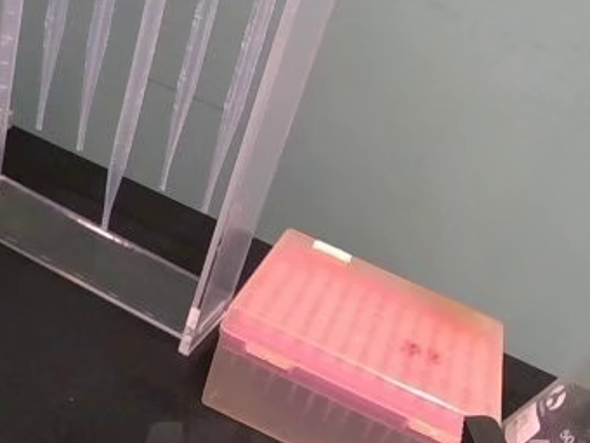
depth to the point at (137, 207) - 0.414 m
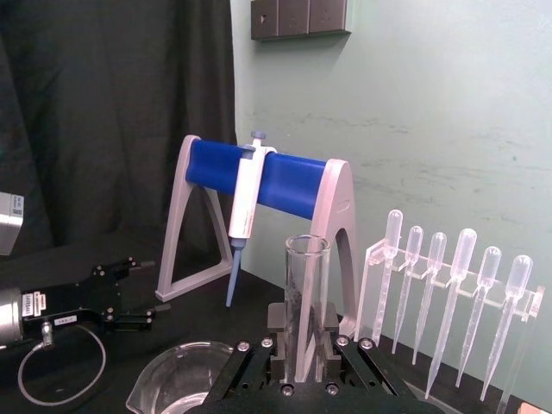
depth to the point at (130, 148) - 0.799 m
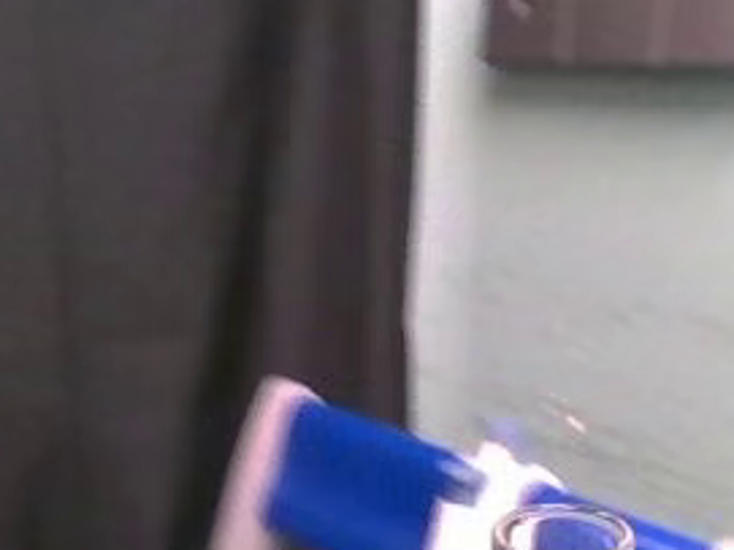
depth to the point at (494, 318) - 0.939 m
